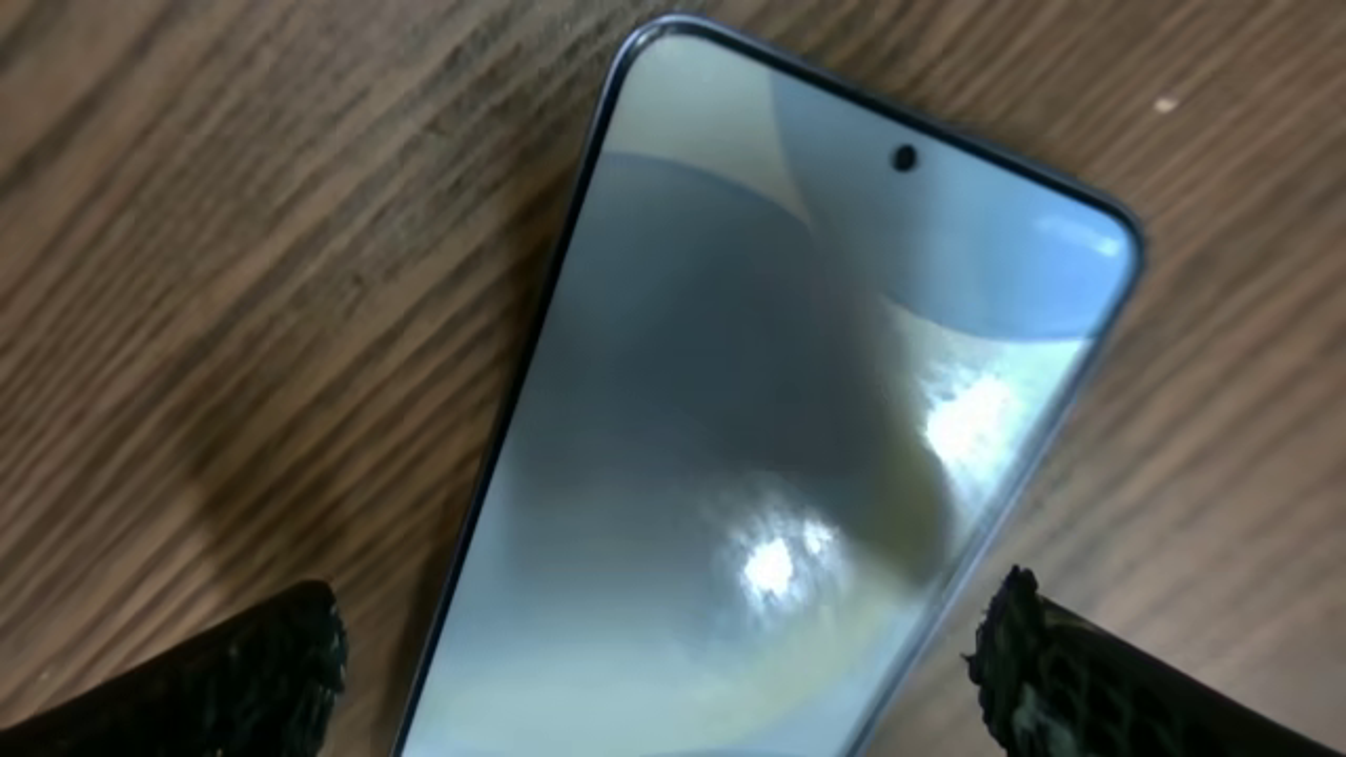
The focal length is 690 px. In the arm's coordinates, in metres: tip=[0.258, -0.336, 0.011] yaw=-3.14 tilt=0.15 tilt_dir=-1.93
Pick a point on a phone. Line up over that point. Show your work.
Phone: at (838, 284)
Where the gripper would land: (664, 564)
Error right in the image ≈ 0.024 m
Error up in the image ≈ 0.045 m
Image right, in the arm's axes = (cos(yaw), sin(yaw)) = (cos(-3.14), sin(-3.14)) = (-1.000, -0.002)
Image up, in the arm's axes = (-sin(yaw), cos(yaw)) = (0.002, -1.000)
Move = error right × image right + error up × image up = 0.024 × (-1.000, -0.002) + 0.045 × (0.002, -1.000) = (-0.024, -0.045) m
New position = tip + move = (0.258, -0.336) + (-0.024, -0.045) = (0.234, -0.381) m
Distance to move = √((-0.024)² + (-0.045)²) = 0.051 m
Lined up before moving (within 0.02 m)? 0.051 ≥ 0.02, so no
